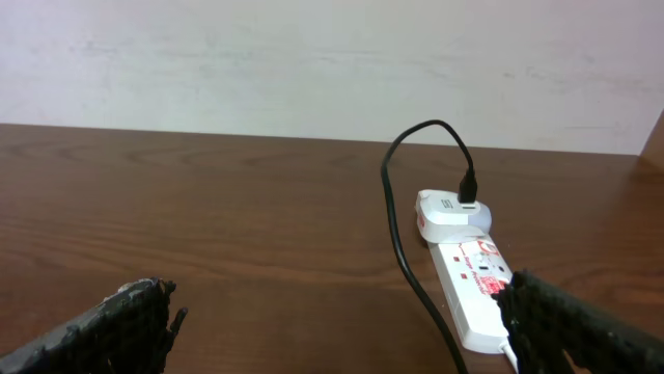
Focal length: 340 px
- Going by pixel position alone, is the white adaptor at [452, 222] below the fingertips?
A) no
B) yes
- A
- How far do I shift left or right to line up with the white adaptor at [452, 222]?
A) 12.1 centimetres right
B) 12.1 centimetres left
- A
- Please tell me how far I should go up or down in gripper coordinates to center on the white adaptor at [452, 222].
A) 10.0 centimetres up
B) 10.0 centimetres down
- B
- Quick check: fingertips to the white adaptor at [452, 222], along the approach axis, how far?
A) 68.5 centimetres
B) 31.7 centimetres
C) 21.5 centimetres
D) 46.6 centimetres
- C
